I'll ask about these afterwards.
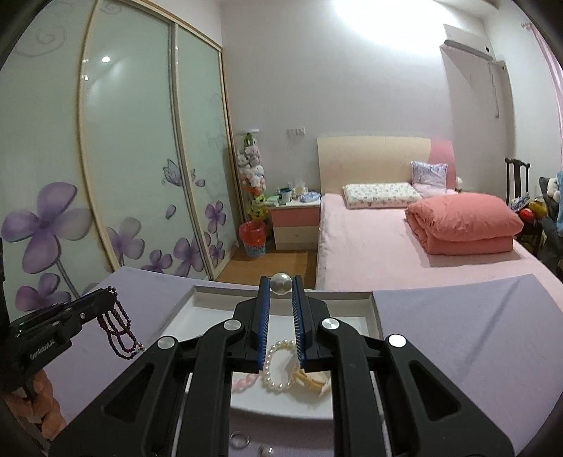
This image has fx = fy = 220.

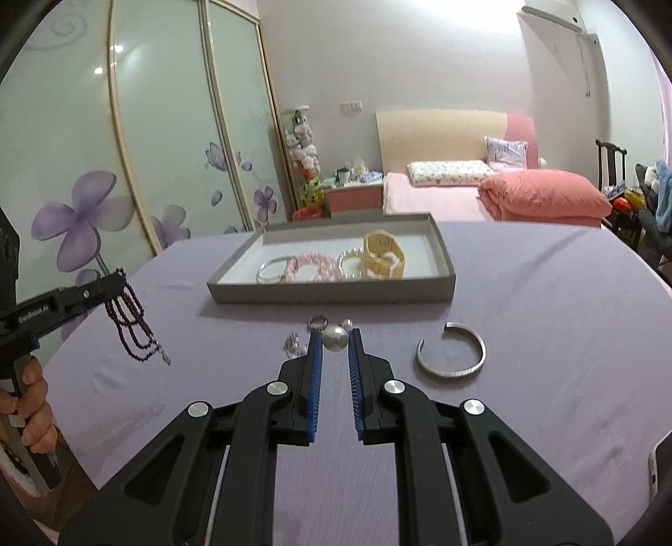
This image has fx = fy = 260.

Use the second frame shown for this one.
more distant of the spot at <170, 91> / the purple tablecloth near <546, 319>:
The spot at <170, 91>
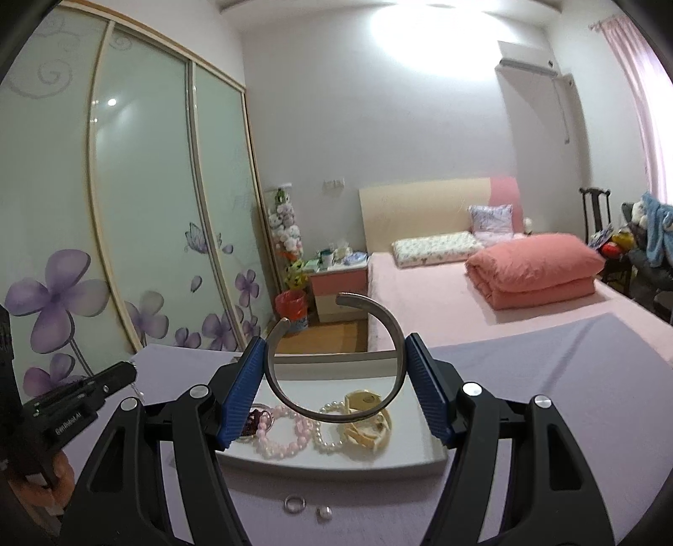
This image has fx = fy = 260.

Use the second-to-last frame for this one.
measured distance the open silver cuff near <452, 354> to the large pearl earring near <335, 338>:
15.2 centimetres
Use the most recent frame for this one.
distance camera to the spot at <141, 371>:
44.1 centimetres
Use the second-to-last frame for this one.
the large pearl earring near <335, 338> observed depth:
12.0 centimetres
